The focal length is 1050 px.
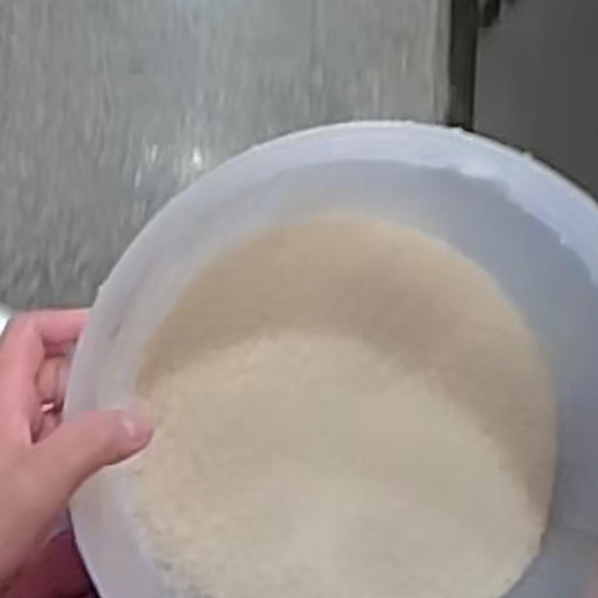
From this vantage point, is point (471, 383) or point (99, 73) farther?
point (99, 73)

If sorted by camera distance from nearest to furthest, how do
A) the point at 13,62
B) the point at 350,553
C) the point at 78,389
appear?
the point at 78,389 < the point at 350,553 < the point at 13,62

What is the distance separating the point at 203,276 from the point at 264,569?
0.158 m

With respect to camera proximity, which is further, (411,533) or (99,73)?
(99,73)

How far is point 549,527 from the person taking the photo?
0.557 meters

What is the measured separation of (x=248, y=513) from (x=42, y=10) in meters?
1.100

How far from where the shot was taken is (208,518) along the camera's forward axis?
0.544 meters

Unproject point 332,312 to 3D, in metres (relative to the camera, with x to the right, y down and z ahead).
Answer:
(0.018, 0.007, 0.562)

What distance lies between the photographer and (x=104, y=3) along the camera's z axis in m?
1.469

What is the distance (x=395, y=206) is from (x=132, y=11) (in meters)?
1.011

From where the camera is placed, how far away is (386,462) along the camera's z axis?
55.4 cm

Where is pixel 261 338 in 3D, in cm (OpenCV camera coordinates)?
(-2.0, 2.1, 55.6)

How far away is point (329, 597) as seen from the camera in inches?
21.28

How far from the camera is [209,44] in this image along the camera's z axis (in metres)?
1.475

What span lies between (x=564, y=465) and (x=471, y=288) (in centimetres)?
10.4

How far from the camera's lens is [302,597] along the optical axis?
539 millimetres

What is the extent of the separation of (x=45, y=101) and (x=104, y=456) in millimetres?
1134

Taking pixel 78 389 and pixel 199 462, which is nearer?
pixel 78 389

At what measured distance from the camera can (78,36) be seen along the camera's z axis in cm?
145.7

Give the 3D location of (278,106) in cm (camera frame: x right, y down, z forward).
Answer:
(-3.0, -27.4, 149.6)

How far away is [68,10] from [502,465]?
3.668 feet

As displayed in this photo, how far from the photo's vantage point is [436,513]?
554 millimetres

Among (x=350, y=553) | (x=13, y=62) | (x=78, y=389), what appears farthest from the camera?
(x=13, y=62)
